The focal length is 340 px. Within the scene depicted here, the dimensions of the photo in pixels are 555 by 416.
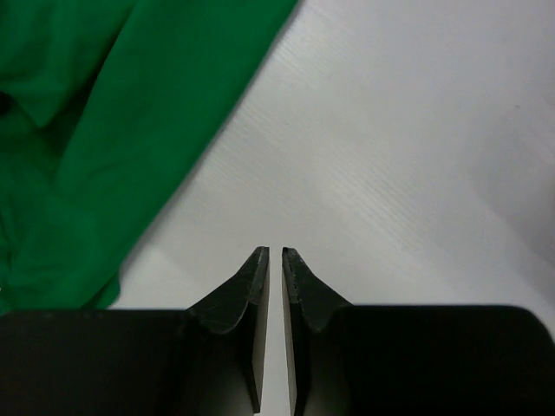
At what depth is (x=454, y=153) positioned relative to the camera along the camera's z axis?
0.823 ft

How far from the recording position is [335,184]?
264 millimetres

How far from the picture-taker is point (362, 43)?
9.73 inches

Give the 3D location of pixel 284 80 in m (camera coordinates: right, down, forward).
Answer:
(0.007, -0.095, 0.257)

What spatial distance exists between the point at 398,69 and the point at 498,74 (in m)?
0.069

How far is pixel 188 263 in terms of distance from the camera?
0.940ft

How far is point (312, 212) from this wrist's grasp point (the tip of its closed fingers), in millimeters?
125

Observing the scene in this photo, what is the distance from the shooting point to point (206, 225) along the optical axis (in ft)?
0.919

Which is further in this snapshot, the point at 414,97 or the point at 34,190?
the point at 34,190

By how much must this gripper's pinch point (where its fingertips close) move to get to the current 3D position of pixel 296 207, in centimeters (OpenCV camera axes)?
(1.7, -2.0, 12.1)

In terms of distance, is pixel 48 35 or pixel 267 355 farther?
pixel 267 355

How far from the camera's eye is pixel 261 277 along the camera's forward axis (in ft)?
0.372

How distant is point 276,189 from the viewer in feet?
0.884

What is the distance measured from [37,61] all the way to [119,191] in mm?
107

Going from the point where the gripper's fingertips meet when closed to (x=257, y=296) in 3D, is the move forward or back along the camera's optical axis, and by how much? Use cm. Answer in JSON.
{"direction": "back", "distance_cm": 5.0}

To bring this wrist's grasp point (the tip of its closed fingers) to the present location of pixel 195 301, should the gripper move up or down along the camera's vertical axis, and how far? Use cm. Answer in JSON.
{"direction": "down", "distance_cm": 6.0}

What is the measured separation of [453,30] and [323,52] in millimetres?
92

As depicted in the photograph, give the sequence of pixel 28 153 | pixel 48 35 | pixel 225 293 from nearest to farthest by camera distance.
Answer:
pixel 225 293, pixel 48 35, pixel 28 153

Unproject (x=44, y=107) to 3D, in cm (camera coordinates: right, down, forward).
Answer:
(-16.9, -7.3, 24.8)

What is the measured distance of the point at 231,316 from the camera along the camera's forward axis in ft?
0.245

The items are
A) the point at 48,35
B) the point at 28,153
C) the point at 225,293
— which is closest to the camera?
the point at 225,293

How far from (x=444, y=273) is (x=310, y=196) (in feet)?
0.394

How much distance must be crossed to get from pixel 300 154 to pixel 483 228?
0.149 meters

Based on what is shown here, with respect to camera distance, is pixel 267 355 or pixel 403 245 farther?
pixel 267 355

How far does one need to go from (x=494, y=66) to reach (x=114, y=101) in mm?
279

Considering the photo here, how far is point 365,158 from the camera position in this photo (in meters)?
0.259

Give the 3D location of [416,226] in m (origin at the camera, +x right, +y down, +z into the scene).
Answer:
(0.109, 0.015, 0.262)
